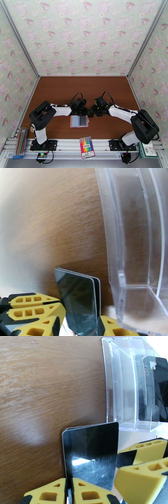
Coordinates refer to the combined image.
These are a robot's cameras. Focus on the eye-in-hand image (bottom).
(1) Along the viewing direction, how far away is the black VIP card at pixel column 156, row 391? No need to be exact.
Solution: Around 12 cm
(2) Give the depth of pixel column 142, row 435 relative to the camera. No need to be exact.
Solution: Around 24 cm
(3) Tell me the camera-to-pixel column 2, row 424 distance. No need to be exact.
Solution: Around 5 cm
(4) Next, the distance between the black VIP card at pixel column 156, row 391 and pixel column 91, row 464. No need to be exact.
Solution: Around 12 cm
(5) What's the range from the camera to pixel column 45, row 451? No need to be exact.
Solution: Around 7 cm
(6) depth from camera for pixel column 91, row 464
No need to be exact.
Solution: Around 9 cm
